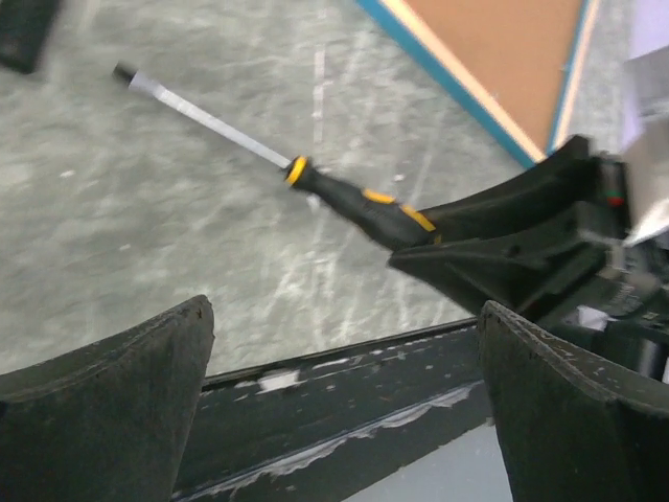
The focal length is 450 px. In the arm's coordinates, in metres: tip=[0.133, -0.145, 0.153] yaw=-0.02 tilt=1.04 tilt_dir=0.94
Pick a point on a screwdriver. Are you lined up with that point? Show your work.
Screwdriver: at (396, 227)
Where the gripper would land, going straight down: (172, 263)
Offset right in the picture ≈ 0.105 m
Offset up in the picture ≈ 0.020 m
Picture right, in the arm's axes = (cos(yaw), sin(yaw)) = (cos(-0.02), sin(-0.02)) = (1.000, -0.020)
Picture up, in the arm's axes = (-sin(yaw), cos(yaw)) = (0.020, 1.000)
Move = offset right × picture right + offset up × picture up = 0.105 × (1.000, -0.020) + 0.020 × (0.020, 1.000) = (0.105, 0.018) m
Goal = tip + move = (0.133, -0.145) + (0.105, 0.018) = (0.238, -0.127) m
Length of the move = √(0.105² + 0.018²) = 0.107 m
Lined up (within 0.02 m)? 0.107 ≥ 0.02, so no
